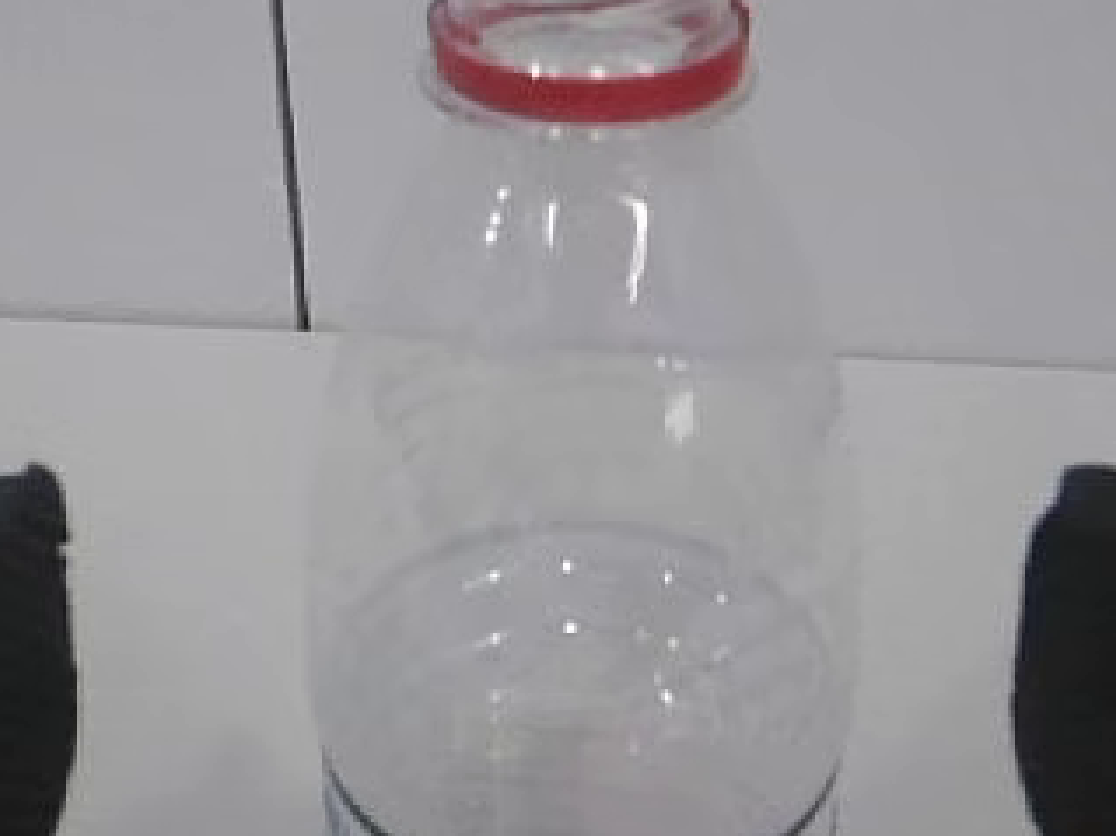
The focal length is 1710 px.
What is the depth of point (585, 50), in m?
0.152
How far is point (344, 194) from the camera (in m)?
0.494
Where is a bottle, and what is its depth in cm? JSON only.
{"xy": [585, 519], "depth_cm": 17.1}
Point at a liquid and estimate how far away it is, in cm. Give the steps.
Pixel: (568, 715)
Edge pixels: (320, 715), (841, 715)
Span in pixels = 841 - 320 = 521 px
Physical span ≈ 5.7 cm
Depth = focal length * physical span / span in pixels = 1710 * 5.7 / 521 = 18.7 cm
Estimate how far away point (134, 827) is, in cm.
35.1
